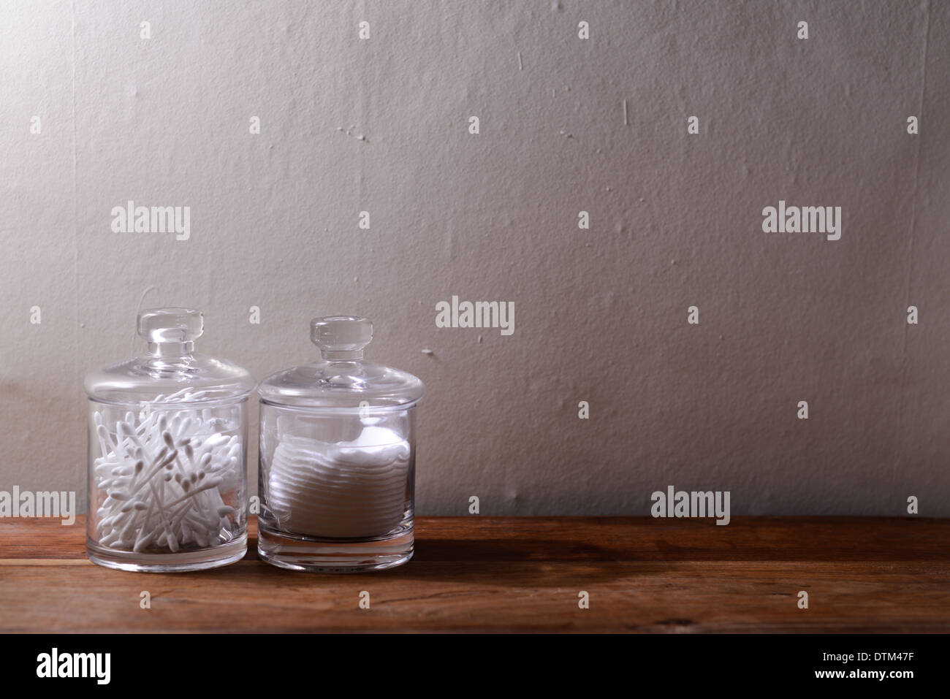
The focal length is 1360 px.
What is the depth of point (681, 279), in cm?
88.1
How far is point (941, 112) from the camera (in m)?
0.877
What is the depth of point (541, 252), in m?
0.877
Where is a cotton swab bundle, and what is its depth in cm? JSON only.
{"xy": [165, 478], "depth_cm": 72.9}
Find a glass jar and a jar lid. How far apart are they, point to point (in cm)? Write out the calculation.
Glass jar: pixel (167, 454), depth ≈ 73.1 cm
Jar lid: pixel (169, 367), depth ≈ 76.2 cm
Difference across the image ≈ 4.7 cm
Depth difference = 76.2 − 73.1 = 3.1 cm
Straight-line distance = √(difference across the image² + depth difference²) = √(4.7² + 3.1²) = 5.6 cm
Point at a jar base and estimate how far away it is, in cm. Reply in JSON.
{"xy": [167, 557], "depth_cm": 73.3}
